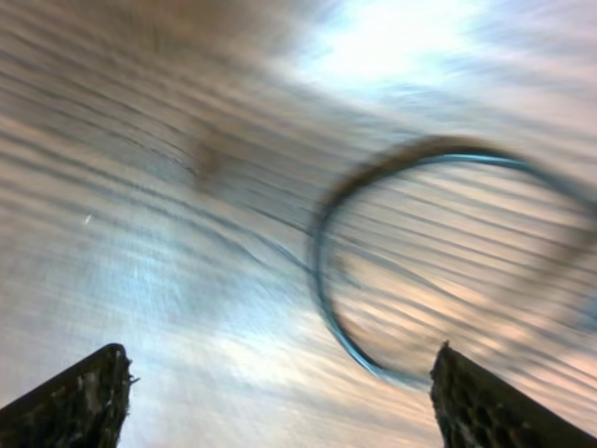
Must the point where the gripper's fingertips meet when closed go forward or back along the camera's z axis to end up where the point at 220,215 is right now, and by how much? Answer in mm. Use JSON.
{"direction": "forward", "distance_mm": 40}

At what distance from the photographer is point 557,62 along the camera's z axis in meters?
0.122

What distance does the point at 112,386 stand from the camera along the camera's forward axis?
8.5 cm

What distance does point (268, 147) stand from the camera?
126mm

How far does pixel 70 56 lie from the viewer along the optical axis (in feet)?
0.360

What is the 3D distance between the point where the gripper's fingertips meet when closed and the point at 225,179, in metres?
0.063

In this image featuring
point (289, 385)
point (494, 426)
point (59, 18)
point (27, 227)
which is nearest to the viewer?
point (494, 426)

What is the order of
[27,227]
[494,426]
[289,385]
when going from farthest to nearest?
[289,385], [27,227], [494,426]

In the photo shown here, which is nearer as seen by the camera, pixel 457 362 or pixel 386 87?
pixel 457 362

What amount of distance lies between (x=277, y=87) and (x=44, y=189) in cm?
8.1

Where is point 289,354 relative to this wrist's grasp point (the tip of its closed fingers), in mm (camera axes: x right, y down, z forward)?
(0, 20, 72)

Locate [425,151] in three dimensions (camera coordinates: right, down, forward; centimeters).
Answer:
(4.1, -2.3, 13.1)

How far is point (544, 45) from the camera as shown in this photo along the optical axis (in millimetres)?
120

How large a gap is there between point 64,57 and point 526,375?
0.714 ft

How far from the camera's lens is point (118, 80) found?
114mm

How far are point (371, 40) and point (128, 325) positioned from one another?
13.1cm

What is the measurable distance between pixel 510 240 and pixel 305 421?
0.391 feet

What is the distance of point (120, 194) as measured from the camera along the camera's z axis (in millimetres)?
129

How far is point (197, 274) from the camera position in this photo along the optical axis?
145 millimetres

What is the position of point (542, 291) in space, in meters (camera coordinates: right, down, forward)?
(0.097, 0.027, 0.163)

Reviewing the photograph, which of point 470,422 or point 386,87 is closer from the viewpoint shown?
point 470,422

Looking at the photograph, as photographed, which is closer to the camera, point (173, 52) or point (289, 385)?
point (173, 52)

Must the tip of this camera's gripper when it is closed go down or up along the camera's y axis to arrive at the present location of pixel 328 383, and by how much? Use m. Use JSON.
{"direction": "down", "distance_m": 0.036}

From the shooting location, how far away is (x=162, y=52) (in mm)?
111

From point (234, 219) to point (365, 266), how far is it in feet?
0.168

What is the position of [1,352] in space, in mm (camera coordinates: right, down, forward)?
(-117, 51, 154)

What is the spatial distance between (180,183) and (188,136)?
16 mm
